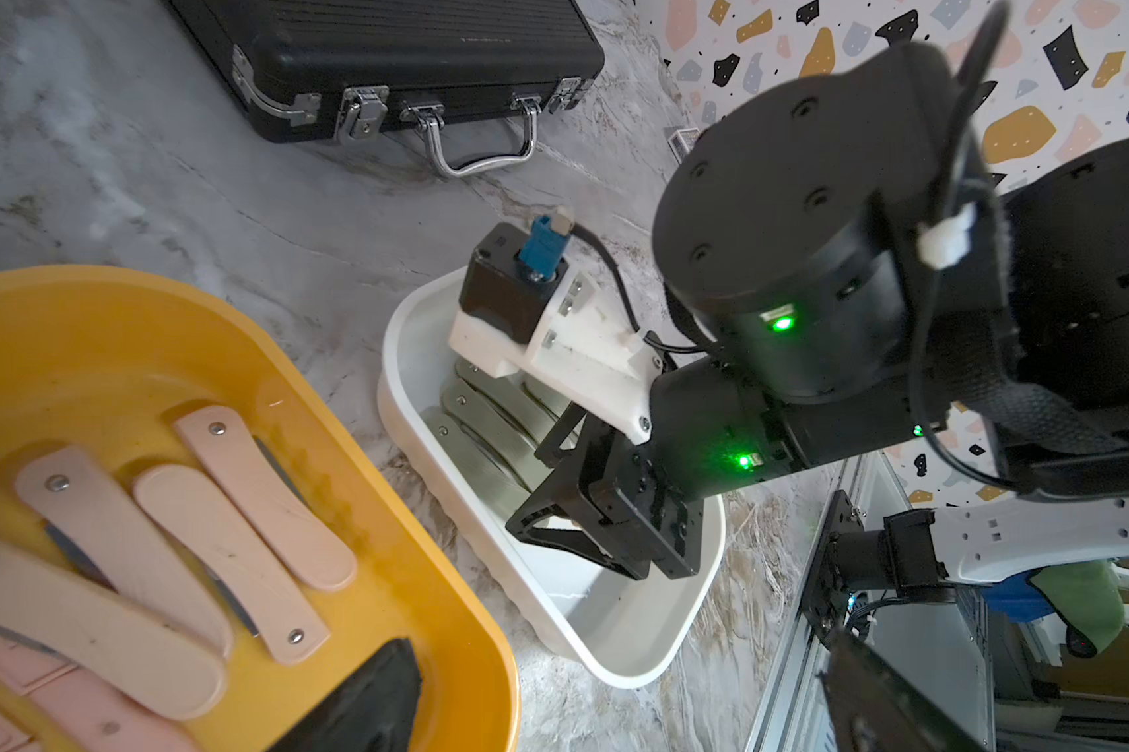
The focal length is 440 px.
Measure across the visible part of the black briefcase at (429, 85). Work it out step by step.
Physical size ≈ 27.4 cm
Opposite edges: (225, 85), (590, 85)
Size in pixels = 590 − 225 = 365 px
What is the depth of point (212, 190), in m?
0.232
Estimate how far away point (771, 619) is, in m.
0.443
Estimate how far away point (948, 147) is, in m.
0.089
